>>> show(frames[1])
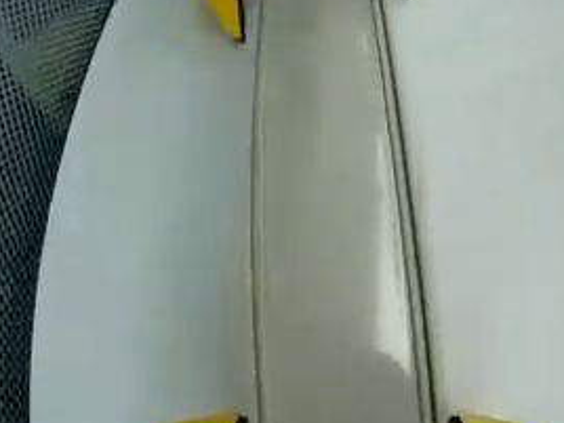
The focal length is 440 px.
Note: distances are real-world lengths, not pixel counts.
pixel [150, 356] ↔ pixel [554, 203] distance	144mm
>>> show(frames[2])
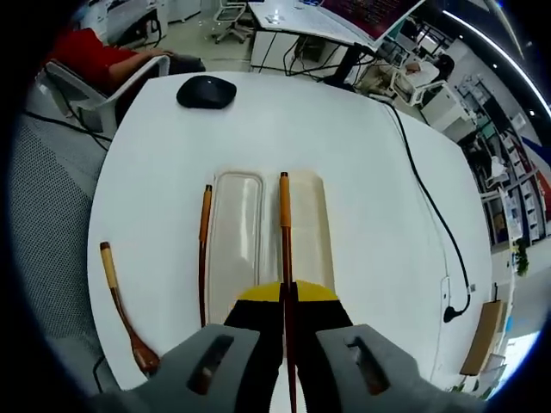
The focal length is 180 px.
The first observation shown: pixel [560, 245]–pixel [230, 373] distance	115mm
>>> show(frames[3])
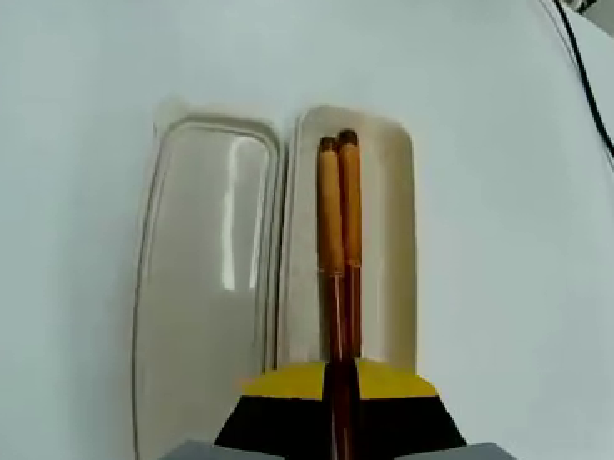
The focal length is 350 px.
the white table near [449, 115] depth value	187mm
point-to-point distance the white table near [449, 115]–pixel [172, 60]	156mm
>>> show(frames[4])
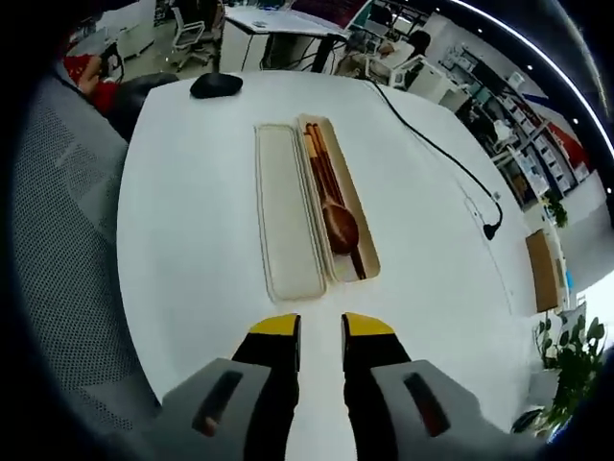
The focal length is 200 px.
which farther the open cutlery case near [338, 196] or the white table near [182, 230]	The open cutlery case
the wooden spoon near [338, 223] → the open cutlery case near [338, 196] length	44mm
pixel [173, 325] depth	129mm
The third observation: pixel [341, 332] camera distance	122mm
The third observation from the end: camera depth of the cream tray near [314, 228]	203mm
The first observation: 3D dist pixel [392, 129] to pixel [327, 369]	82mm
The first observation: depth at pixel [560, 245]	126mm
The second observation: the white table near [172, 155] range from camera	197mm
